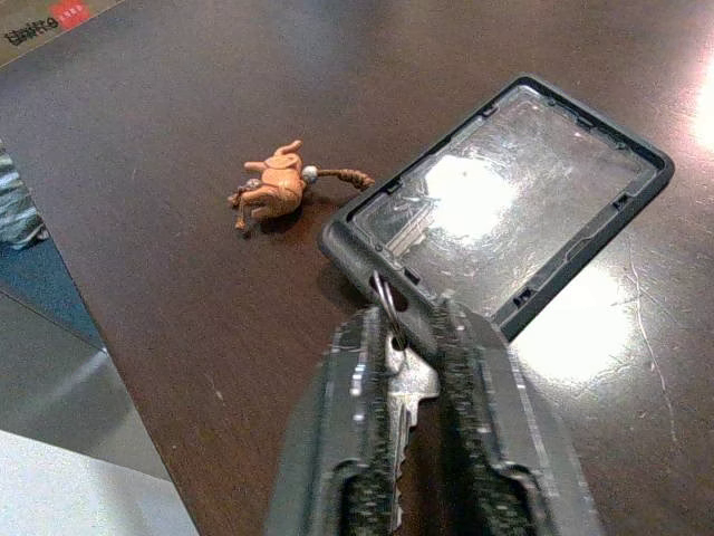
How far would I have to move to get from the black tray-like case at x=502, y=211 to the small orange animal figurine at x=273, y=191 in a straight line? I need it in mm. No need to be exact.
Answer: Somewhere around 79 millimetres.
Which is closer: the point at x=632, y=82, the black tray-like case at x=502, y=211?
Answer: The black tray-like case at x=502, y=211 sits closer.
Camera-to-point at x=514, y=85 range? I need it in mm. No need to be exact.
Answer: Its depth is about 176 millimetres.
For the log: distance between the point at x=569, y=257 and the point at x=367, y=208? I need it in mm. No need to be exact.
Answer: Approximately 65 millimetres.
